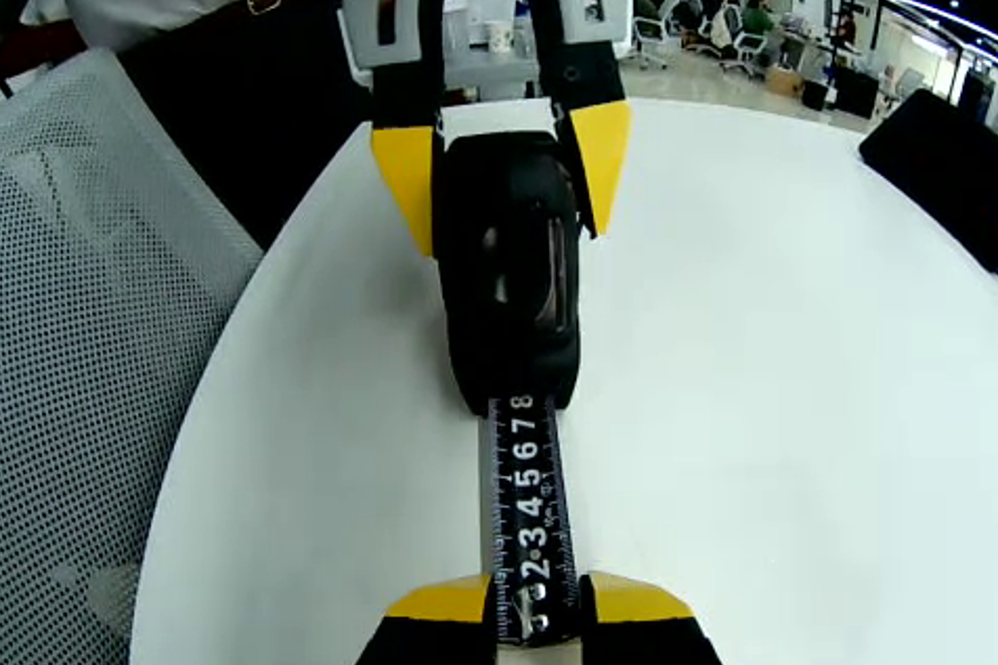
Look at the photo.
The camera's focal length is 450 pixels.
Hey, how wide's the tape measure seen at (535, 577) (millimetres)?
22 mm
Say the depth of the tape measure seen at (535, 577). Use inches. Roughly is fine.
4 in
